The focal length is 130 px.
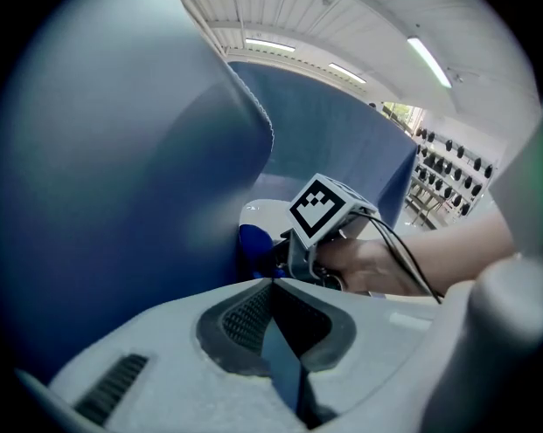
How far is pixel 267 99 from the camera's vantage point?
0.685 feet

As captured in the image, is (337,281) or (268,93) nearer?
(337,281)

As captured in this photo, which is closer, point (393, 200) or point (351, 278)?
point (351, 278)

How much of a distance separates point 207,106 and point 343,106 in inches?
11.30

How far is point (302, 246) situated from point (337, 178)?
0.318 metres

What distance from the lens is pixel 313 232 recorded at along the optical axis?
0.124 meters

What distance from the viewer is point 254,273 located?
0.726 feet

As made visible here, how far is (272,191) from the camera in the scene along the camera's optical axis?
397mm

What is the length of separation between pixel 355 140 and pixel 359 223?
27.1 centimetres

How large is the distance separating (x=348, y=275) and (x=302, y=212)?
0.282 feet

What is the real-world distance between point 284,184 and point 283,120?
0.579 feet

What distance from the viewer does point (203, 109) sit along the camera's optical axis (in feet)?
0.309

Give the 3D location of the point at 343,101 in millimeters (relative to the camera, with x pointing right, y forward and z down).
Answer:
(158, 211, -251)

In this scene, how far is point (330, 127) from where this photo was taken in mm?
254

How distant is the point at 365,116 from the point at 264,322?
425 millimetres

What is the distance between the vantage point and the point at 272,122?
0.245m

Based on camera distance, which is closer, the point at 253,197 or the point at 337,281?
the point at 337,281

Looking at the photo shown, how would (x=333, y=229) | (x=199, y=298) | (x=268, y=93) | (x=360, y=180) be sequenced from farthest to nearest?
(x=360, y=180), (x=268, y=93), (x=333, y=229), (x=199, y=298)

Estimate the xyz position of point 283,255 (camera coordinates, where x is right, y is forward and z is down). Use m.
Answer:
(0.016, 0.169, 0.051)

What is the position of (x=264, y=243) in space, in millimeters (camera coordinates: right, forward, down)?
(-14, 255, 52)

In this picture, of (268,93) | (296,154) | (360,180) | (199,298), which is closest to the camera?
(199,298)

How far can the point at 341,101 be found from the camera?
0.694 feet

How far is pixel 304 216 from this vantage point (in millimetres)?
139
